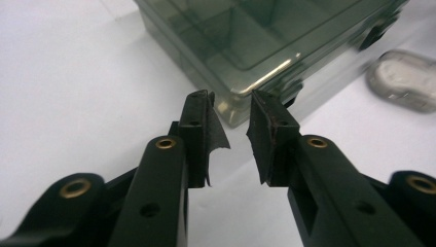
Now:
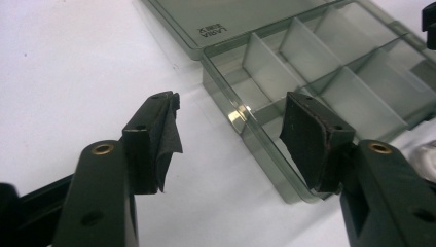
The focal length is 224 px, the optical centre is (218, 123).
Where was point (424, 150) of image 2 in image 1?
[376, 66]
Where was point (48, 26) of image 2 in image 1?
out of view
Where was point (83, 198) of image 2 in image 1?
on the gripper
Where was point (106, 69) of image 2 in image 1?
[44, 25]
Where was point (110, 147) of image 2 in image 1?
on the gripper
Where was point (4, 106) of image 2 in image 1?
out of view
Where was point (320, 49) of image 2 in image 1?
out of view
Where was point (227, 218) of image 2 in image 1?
hidden
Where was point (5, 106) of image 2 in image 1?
out of view
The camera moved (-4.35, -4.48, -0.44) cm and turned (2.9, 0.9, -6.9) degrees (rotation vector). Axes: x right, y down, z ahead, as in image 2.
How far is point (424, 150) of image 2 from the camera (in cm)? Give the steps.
In image 1: (376, 66)
Lens distortion: small
Without the rotation = (376, 66) rotated by (-2.9, -0.9, 6.9) degrees = (374, 97)
Shift in y = 97 − 150 = -53 px
Pixels from centre = 97 − 123 = -26 px
Depth = (focal length × move down − pixels from centre × move ahead) / shift = (224 × (-4.48) − (-26) × (-0.44)) / (-53) = (-1003.52 − 11.44) / (-53) = -1014.96 / (-53) = 19.2 cm
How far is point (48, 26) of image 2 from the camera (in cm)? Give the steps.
In image 1: out of view, so can't triangulate
Depth by eye ≈ 21.5 cm
